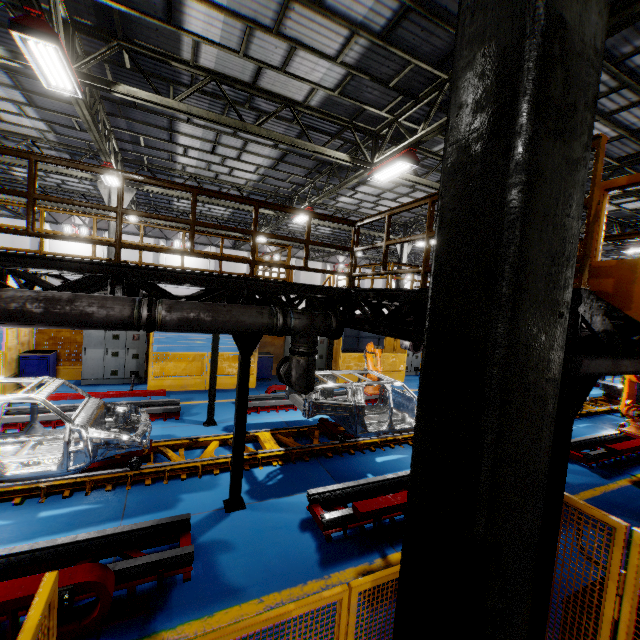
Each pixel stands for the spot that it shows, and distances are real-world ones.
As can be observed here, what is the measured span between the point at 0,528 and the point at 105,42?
9358mm

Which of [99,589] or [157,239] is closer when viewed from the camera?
[99,589]

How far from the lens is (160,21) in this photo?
636 cm

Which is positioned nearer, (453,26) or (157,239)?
(453,26)

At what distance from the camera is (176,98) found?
24.4ft

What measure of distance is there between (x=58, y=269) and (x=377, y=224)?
1895 centimetres

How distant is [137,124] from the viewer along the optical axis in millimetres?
10586

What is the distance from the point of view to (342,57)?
685 centimetres

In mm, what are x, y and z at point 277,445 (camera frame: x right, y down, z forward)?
(-1059, 3127, 7973)

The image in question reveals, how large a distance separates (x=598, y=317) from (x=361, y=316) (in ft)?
20.2

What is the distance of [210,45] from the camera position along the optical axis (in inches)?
269

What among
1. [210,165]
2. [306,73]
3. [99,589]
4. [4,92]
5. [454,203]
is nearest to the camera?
[454,203]

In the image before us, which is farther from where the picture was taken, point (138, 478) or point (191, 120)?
point (191, 120)

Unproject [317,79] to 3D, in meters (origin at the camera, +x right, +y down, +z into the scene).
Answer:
(-0.06, -5.79, 7.70)

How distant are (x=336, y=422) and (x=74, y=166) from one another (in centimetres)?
798

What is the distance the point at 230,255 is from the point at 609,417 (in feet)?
54.5

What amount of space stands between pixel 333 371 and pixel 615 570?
7.17 m

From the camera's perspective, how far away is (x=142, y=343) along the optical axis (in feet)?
41.8

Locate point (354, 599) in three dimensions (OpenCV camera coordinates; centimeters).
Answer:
(29, 239, 273)

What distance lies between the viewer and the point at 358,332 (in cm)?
2566

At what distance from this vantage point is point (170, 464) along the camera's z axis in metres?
6.64

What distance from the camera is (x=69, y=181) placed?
17.2 m

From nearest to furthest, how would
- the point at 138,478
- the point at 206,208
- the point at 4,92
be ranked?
the point at 138,478
the point at 4,92
the point at 206,208
